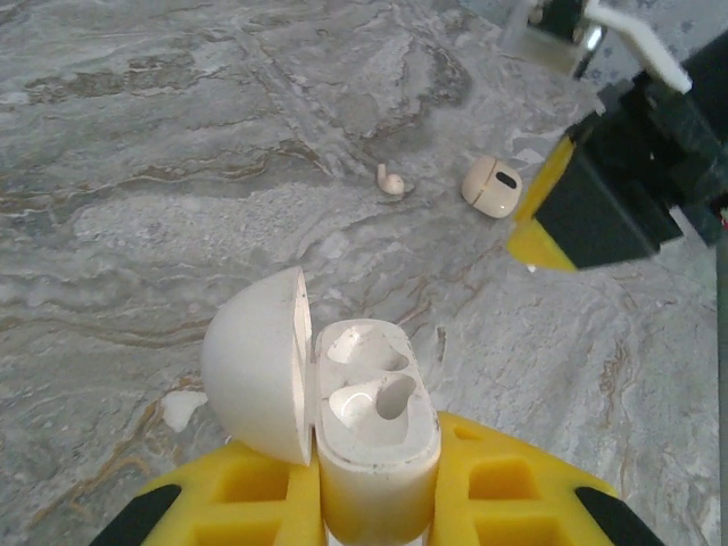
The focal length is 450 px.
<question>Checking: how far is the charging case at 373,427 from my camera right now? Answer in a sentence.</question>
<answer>The estimated depth of the charging case at 373,427 from the camera is 7.0cm.</answer>
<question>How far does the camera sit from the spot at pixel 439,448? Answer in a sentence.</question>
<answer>Seen from the camera, the spot at pixel 439,448 lies at a depth of 6.8cm.</answer>
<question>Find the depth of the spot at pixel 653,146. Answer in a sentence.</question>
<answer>The spot at pixel 653,146 sits 16.5cm from the camera.</answer>
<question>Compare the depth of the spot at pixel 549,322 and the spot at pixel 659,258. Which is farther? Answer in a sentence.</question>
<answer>Of the spot at pixel 549,322 and the spot at pixel 659,258, the one with the larger depth is the spot at pixel 659,258.</answer>
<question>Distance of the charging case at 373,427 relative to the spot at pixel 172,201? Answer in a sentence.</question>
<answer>A string stretched from the spot at pixel 172,201 to the charging case at 373,427 would measure 24.3cm.</answer>
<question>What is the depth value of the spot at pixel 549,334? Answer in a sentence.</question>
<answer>The spot at pixel 549,334 lies at roughly 30.4cm from the camera.</answer>
